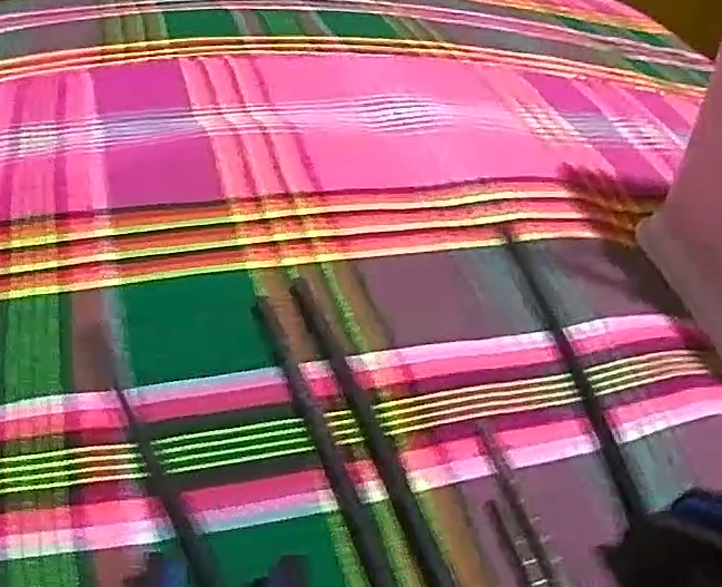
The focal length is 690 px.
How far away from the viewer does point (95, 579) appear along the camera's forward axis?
0.372 feet

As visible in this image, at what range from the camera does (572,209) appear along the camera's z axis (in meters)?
0.243

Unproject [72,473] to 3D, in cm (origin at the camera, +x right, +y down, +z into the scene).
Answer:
(-5.9, 3.7, 12.9)

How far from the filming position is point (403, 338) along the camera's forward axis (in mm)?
177

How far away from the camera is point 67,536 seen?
119 millimetres

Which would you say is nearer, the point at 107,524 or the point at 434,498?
the point at 107,524

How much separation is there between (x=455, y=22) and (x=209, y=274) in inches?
10.86

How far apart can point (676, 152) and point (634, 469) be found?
215 millimetres

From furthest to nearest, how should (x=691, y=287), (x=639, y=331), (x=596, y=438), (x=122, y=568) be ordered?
(x=691, y=287)
(x=639, y=331)
(x=596, y=438)
(x=122, y=568)

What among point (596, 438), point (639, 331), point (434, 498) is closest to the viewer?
point (434, 498)

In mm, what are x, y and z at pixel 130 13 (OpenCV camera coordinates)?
(-111, -148, 319)

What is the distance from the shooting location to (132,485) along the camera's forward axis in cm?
13.0

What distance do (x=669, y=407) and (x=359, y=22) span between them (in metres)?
0.255

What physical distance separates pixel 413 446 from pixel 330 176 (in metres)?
0.106

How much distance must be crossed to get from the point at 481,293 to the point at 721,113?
10.9cm

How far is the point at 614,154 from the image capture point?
29.1 centimetres

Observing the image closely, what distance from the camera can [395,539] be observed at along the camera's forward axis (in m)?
0.134

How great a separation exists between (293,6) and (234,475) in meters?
0.290

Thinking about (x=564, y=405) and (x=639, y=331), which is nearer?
(x=564, y=405)

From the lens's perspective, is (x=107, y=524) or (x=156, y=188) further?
(x=156, y=188)

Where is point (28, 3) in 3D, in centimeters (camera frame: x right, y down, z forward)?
(-17.6, -17.1, 32.9)

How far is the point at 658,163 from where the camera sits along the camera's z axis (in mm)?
299

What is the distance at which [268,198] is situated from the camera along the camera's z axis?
0.691ft
